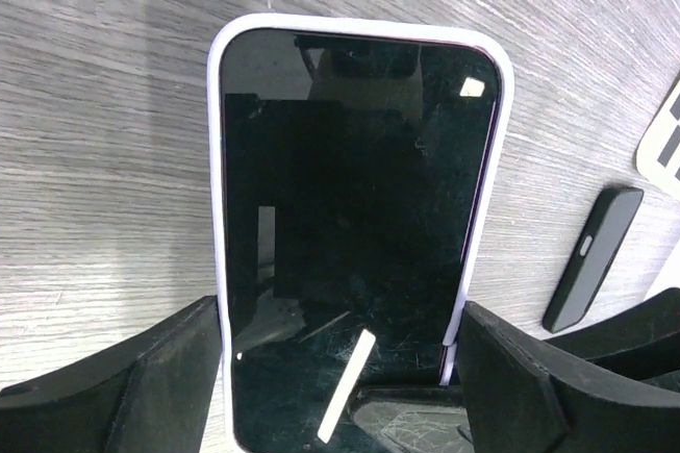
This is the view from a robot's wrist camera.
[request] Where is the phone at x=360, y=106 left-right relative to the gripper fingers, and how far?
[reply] 0.7 cm to the right to line up with the phone at x=360, y=106.
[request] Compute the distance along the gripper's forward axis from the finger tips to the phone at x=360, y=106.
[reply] Roughly 1.6 cm ahead of the tips.
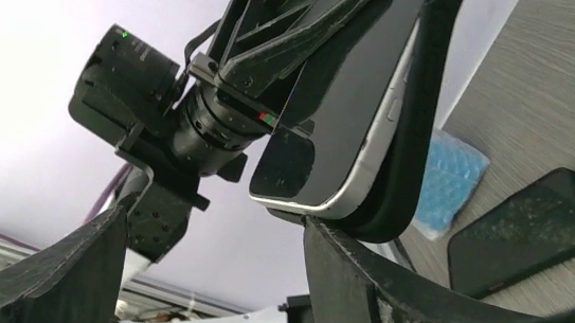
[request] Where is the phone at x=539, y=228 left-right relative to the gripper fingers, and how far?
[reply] 26.6 cm to the right to line up with the phone at x=539, y=228.
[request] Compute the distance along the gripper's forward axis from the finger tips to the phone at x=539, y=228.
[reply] Roughly 12.2 cm ahead of the tips.
